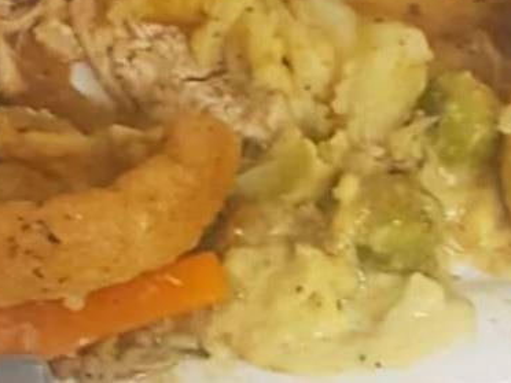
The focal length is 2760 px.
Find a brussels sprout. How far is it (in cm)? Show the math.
Position in the image: (397, 224)
Edges: (374, 175), (425, 273)
Size in the image = sqrt((425 - 374)**2 + (273 - 175)**2) = 110 px
Physical size ~ 2.8 cm
Distance = focal length * physical size / size in the image = 2760 * 2.8 / 110 = 70.3 cm
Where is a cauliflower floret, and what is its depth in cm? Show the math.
Position in the image: (382, 80)
Edges: (356, 140), (405, 25)
Size in the image = sqrt((405 - 356)**2 + (140 - 25)**2) = 125 px
Physical size ~ 3.3 cm
Distance = focal length * physical size / size in the image = 2760 * 3.3 / 125 = 72.9 cm
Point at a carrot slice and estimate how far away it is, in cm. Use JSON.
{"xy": [99, 310], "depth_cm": 68.6}
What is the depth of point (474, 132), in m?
0.72
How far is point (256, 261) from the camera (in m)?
0.70
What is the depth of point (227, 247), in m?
0.70
